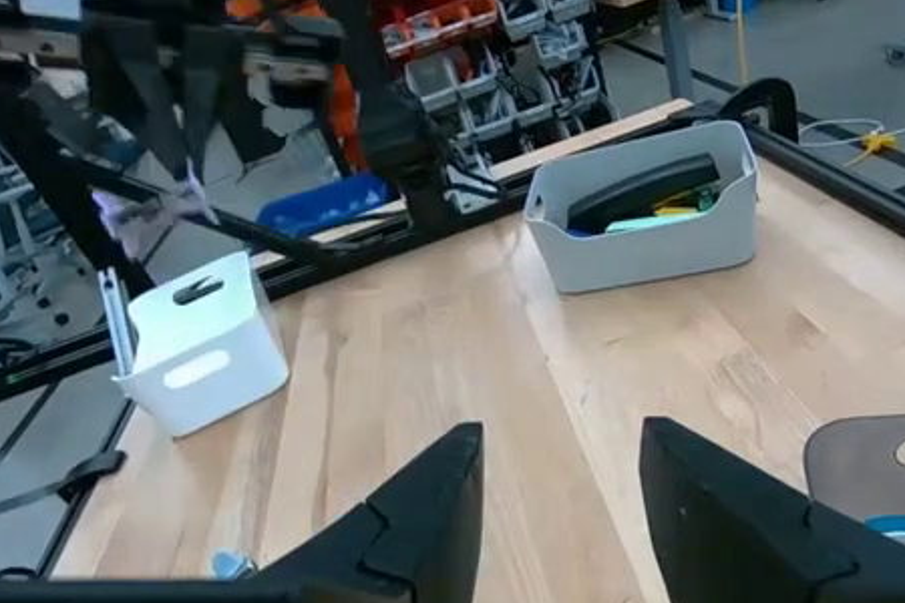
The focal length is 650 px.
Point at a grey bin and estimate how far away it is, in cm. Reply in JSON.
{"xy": [706, 242], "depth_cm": 53.6}
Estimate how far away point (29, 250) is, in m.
3.517
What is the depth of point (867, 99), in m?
2.765
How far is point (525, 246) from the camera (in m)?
0.707
